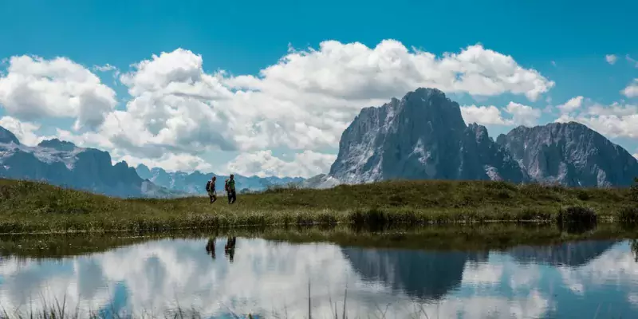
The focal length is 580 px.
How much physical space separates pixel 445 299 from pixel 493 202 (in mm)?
56546

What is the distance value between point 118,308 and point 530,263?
22.7m

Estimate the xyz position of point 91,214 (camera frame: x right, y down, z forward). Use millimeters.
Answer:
(-22466, 5390, 57500)

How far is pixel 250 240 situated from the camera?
152 ft

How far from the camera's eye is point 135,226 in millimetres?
54875

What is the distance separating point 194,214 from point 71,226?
11.3 meters

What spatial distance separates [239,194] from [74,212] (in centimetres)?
2338

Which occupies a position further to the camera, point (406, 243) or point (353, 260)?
point (406, 243)

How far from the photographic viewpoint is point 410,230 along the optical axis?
5562 cm

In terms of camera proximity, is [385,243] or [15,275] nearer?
[15,275]

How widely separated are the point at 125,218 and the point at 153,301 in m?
34.0

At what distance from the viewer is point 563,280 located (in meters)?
27.8

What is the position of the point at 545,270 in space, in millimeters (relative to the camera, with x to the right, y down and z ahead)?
(11972, 5870, 30750)

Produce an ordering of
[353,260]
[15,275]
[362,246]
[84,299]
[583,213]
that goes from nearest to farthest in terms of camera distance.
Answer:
[84,299], [15,275], [353,260], [362,246], [583,213]

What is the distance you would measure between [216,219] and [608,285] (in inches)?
1562

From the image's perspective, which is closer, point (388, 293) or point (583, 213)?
point (388, 293)

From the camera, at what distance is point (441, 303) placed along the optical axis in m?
22.4

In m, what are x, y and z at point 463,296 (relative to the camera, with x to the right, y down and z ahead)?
(5.92, 5.60, 23.84)

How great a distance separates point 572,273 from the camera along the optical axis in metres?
29.9

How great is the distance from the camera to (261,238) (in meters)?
48.2

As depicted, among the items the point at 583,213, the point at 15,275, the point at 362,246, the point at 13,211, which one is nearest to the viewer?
the point at 15,275

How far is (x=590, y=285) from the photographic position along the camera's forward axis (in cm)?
2628

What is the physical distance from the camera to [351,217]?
62.4 metres
